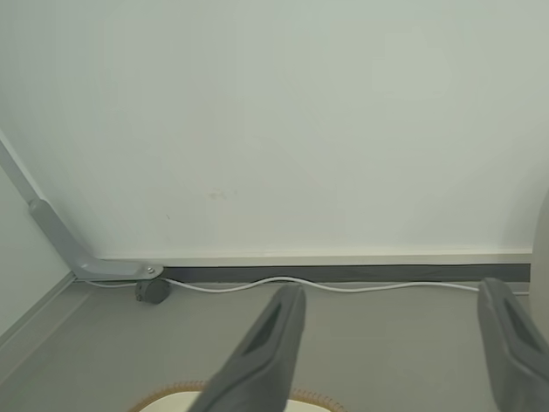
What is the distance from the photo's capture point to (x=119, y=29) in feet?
2.454

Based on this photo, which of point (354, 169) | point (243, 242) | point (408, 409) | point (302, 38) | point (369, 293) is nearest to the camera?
point (408, 409)

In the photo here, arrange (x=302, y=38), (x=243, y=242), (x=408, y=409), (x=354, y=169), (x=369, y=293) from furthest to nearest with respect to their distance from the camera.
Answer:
1. (x=243, y=242)
2. (x=369, y=293)
3. (x=354, y=169)
4. (x=302, y=38)
5. (x=408, y=409)

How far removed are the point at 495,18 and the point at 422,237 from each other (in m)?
0.374

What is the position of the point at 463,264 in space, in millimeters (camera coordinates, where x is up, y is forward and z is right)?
(-104, 729, 340)

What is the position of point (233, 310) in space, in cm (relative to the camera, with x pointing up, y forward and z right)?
(-21.0, 89.5, -8.2)

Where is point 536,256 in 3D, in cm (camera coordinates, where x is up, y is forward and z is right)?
(-5.8, 47.1, 31.8)

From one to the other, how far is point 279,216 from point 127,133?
0.296m

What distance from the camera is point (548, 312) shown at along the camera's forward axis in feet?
1.216

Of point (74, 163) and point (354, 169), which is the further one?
point (74, 163)

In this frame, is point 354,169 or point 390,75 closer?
point 390,75

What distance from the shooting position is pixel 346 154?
2.350 feet

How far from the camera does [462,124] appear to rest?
61.3 cm

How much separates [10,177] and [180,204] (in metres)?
0.322

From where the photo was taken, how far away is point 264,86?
70.9cm

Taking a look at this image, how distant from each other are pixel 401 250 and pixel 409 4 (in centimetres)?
41.4

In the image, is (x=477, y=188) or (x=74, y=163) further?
(x=74, y=163)

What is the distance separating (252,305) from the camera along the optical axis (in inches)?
34.80

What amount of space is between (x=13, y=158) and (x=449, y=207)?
2.727 ft

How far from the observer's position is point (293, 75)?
2.230ft

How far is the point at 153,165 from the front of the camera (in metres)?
0.882

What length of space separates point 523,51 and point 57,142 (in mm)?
824

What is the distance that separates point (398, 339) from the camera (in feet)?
2.250
